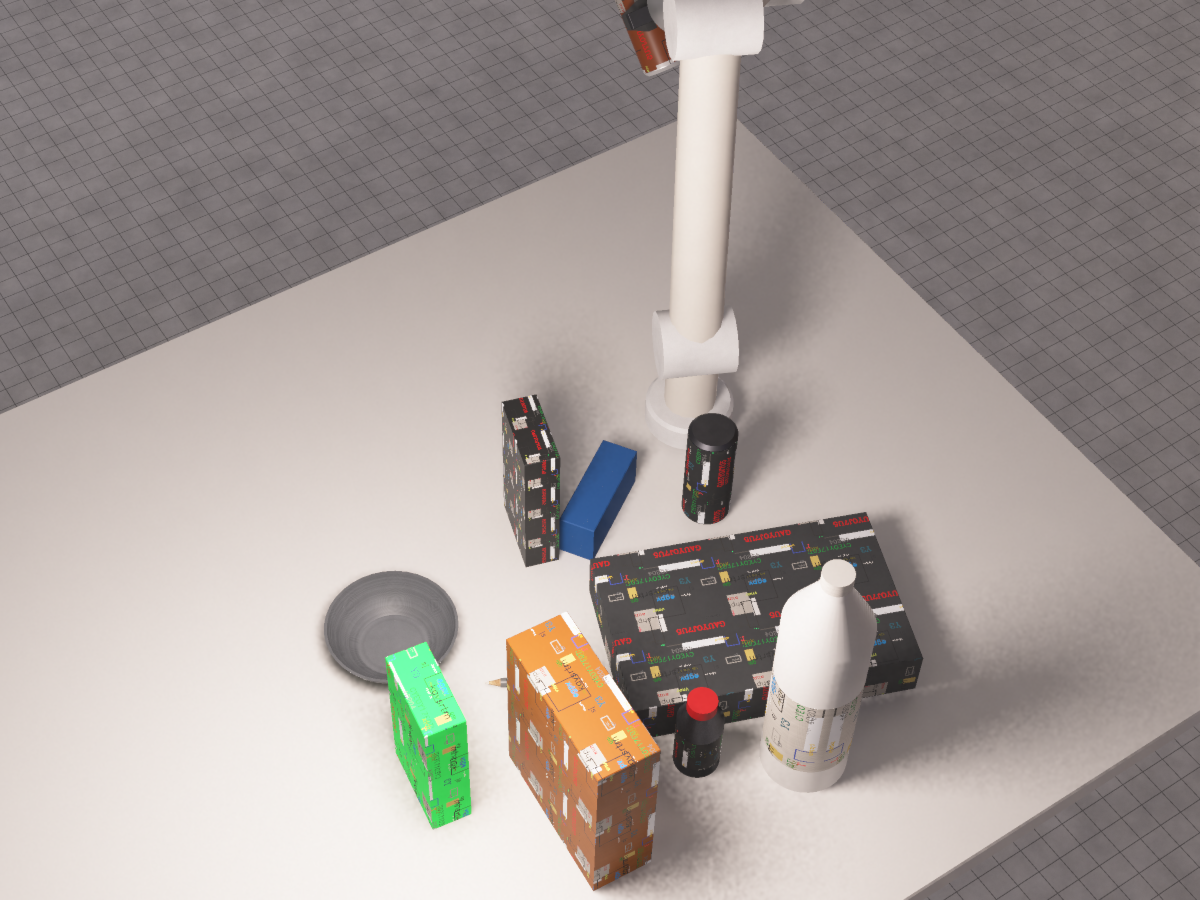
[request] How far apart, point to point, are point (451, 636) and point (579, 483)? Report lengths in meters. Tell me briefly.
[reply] Roughly 0.23 metres in a straight line.
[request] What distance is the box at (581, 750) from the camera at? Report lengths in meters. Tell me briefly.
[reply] It's roughly 1.76 metres from the lens.
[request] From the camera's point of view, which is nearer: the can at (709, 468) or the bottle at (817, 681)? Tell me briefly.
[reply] The bottle.
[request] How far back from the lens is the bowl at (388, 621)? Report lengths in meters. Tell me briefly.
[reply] Estimated at 2.09 metres.
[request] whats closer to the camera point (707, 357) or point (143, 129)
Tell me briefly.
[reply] That's point (707, 357).
